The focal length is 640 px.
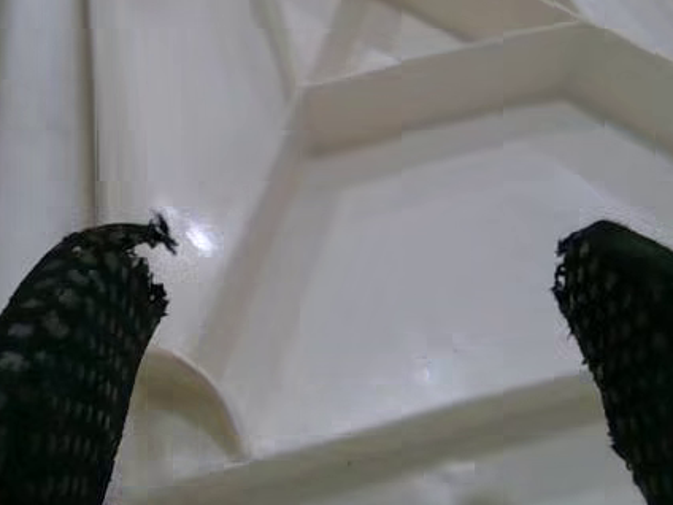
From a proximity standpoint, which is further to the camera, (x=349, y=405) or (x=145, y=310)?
(x=349, y=405)

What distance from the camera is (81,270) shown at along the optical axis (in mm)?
79

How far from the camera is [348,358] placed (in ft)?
0.621

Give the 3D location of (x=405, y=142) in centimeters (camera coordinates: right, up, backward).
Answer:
(2.4, 3.9, -22.5)

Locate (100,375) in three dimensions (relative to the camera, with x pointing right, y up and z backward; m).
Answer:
(-0.028, -0.014, -0.076)

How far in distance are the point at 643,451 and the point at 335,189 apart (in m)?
0.148

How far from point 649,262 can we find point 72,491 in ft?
0.235

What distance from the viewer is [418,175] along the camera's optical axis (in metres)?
0.217

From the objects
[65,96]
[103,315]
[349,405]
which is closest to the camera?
[103,315]

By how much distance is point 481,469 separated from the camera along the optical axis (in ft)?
0.572

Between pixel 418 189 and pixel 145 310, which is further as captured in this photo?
pixel 418 189

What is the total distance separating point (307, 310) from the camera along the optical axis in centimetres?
19.9

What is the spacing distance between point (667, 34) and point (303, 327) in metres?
0.177

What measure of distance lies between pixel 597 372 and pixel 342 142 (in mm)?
146

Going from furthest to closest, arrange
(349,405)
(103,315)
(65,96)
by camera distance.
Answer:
1. (65,96)
2. (349,405)
3. (103,315)

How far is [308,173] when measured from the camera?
0.726 feet

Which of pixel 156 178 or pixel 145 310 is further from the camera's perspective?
pixel 156 178

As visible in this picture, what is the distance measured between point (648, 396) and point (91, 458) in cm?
6.4

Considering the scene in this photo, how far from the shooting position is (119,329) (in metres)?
0.083

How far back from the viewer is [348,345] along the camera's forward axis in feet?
0.628

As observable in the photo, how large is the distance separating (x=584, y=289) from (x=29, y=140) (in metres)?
0.218

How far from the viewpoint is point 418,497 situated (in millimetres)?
172

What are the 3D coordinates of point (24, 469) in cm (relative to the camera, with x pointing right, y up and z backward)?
(-2.9, -2.0, -6.1)
